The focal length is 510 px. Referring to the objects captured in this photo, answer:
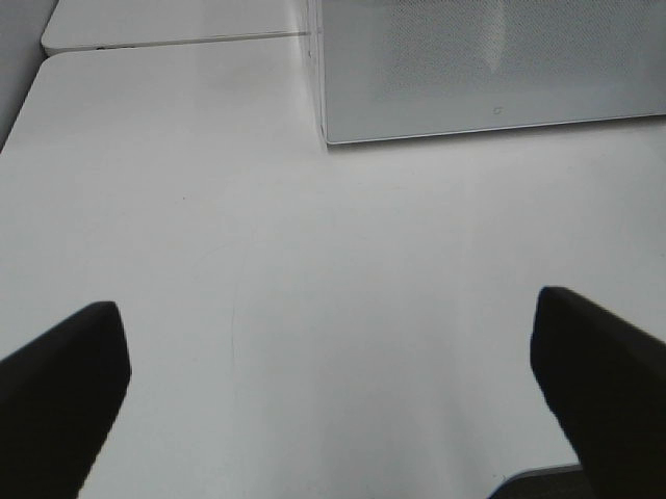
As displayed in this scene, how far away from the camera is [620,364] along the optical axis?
89mm

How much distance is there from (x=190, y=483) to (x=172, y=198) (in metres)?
0.273

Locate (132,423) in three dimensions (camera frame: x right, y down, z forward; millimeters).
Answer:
(-141, 140, 367)

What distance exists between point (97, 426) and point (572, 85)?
1.731 feet

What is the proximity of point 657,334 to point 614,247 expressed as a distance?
8.5 centimetres

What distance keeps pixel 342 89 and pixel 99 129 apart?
299mm

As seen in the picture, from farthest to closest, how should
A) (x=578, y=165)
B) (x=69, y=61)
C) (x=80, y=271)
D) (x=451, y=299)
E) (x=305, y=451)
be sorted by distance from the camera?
(x=69, y=61), (x=578, y=165), (x=80, y=271), (x=451, y=299), (x=305, y=451)

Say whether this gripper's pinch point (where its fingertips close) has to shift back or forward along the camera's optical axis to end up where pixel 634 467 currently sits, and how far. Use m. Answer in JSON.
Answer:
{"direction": "back", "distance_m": 0.034}

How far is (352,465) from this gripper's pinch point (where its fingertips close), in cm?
25.6

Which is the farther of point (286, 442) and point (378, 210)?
point (378, 210)

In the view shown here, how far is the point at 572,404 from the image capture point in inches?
4.17

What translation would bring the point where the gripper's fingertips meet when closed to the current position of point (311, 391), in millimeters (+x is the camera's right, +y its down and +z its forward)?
(-14, 89, 257)

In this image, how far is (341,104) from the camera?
0.495m

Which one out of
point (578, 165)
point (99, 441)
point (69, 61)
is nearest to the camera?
point (99, 441)

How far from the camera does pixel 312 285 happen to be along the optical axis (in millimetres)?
440

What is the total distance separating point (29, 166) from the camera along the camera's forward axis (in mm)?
556

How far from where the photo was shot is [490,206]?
491mm

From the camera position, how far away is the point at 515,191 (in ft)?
1.646

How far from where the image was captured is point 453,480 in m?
0.335

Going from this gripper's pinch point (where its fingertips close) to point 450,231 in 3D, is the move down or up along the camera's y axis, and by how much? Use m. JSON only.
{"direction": "up", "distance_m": 0.028}

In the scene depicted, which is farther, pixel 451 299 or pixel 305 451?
pixel 451 299

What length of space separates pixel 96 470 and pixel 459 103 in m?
0.437

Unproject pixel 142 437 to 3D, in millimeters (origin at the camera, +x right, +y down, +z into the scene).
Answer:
(-132, 147, 361)

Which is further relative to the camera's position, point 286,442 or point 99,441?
point 286,442

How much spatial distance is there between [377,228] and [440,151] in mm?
128

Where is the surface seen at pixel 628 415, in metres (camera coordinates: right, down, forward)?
(0.050, 0.032, 0.088)

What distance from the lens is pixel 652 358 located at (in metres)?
0.086
